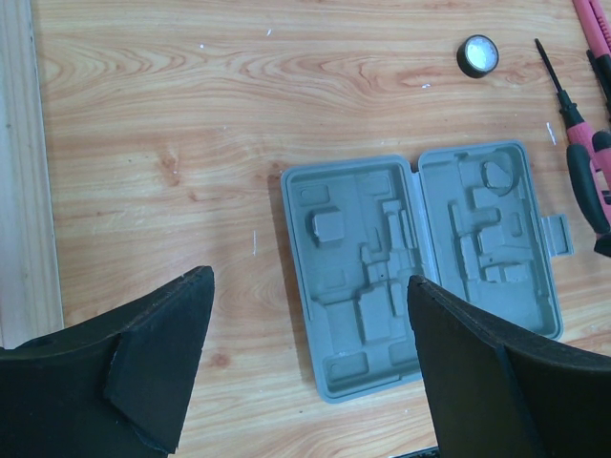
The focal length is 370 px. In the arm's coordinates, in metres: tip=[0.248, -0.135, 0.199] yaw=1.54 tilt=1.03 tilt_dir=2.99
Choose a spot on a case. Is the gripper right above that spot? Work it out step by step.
Case: at (334, 329)
Spot straight below the gripper: (268, 282)
Offset right in the picture: about 0.057 m
Offset up in the picture: about -0.039 m
Picture right, in the arm's axes = (cos(yaw), sin(yaw)) = (cos(1.54), sin(1.54)) = (0.031, 1.000)
Picture up, in the arm's axes = (-sin(yaw), cos(yaw)) = (-1.000, 0.031)
Move = offset right * picture right + offset up * picture up = 0.057 * (0.031, 1.000) + (-0.039) * (-1.000, 0.031) = (0.041, 0.056) m
New position = tip + move = (0.248, -0.135) + (0.041, 0.056) = (0.289, -0.079) m
Distance to move = sqrt(0.041^2 + 0.056^2) = 0.069 m
Lined up (within 0.02 m)? 0.069 >= 0.02, so no
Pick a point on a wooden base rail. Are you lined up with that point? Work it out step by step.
Wooden base rail: at (19, 172)
Spot straight below the gripper: (268, 282)
Offset right in the picture: about -0.181 m
Offset up in the picture: about 0.069 m
Picture right, in the arm's axes = (cos(yaw), sin(yaw)) = (cos(1.54), sin(1.54)) = (0.031, 1.000)
Picture up, in the arm's axes = (-sin(yaw), cos(yaw)) = (-1.000, 0.031)
Move = offset right * picture right + offset up * picture up = -0.181 * (0.031, 1.000) + 0.069 * (-1.000, 0.031) = (-0.075, -0.179) m
New position = tip + move = (0.248, -0.135) + (-0.075, -0.179) = (0.173, -0.314) m
Distance to move = sqrt((-0.075)^2 + (-0.179)^2) = 0.194 m
Lined up (within 0.02 m)? 0.194 >= 0.02, so no
